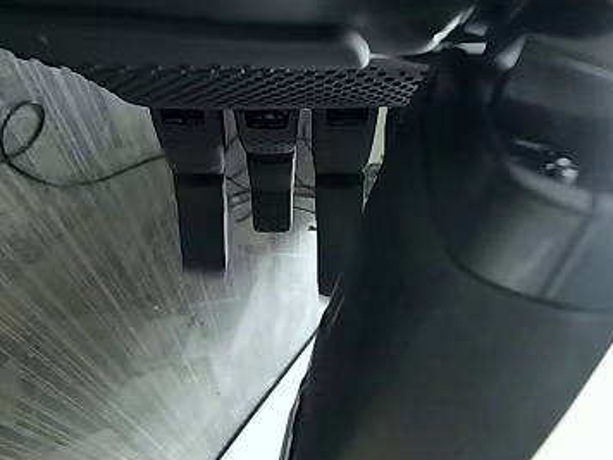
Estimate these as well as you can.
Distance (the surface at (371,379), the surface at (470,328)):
2.0 cm
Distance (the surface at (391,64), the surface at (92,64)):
4.3 cm
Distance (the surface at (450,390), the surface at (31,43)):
7.3 cm
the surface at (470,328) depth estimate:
7.1 cm
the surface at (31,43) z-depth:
6.3 cm
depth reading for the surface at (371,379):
8.3 cm
